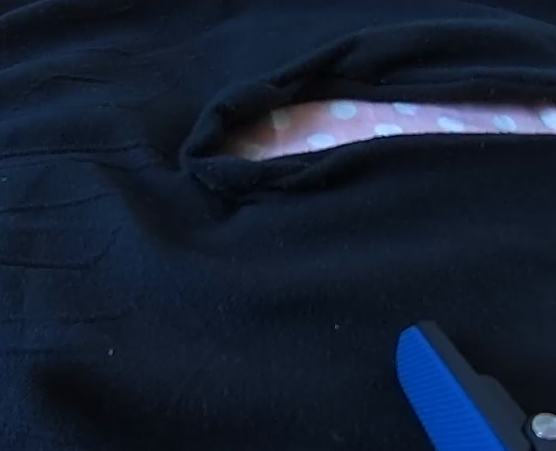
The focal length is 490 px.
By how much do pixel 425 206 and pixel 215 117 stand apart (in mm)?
69

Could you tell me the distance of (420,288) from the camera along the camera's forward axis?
0.12m

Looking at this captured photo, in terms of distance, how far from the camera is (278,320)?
115 mm

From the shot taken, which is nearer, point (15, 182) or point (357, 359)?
point (357, 359)

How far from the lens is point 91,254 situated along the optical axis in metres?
0.12

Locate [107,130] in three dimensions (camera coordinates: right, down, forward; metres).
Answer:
(-0.057, -0.032, 0.153)

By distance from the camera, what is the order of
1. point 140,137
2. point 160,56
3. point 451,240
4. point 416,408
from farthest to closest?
point 160,56, point 140,137, point 451,240, point 416,408

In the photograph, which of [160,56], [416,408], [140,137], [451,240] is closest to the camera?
[416,408]

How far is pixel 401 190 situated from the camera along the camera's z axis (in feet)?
0.45

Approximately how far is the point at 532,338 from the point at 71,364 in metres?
0.12

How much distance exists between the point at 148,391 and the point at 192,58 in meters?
0.13

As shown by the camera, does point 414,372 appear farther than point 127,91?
No

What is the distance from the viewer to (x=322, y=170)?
0.453 feet

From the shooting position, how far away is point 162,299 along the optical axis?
11.7 centimetres

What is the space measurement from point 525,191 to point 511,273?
0.03 metres

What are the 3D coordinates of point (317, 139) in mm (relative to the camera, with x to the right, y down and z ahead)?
(13, -28, 155)

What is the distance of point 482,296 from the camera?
11.7 centimetres

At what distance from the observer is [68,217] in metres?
0.13

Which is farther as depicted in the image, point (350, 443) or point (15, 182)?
point (15, 182)

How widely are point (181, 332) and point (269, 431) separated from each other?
0.03 m

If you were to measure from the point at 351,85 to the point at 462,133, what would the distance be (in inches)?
1.68

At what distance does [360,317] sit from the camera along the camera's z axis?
0.378 feet

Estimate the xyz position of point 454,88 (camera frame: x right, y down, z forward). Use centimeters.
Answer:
(6.5, -4.8, 16.1)
